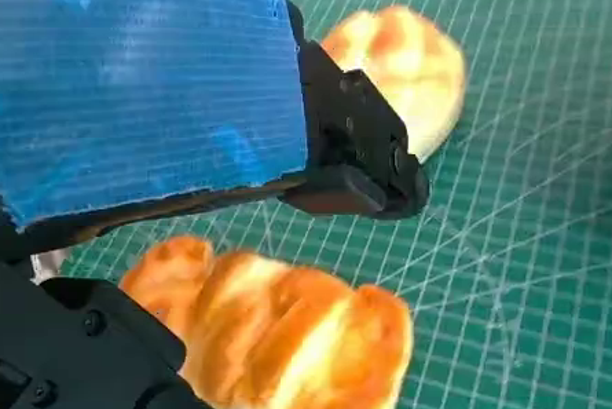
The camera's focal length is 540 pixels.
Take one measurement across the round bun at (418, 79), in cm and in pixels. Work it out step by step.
True size: about 7.1 cm
Edge pixels: (361, 9), (454, 123)
Size in the image = sqrt((454 - 361)^2 + (123 - 9)^2) = 147 px
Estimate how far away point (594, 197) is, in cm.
22.9
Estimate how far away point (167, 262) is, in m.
0.191
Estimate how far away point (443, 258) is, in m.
0.230
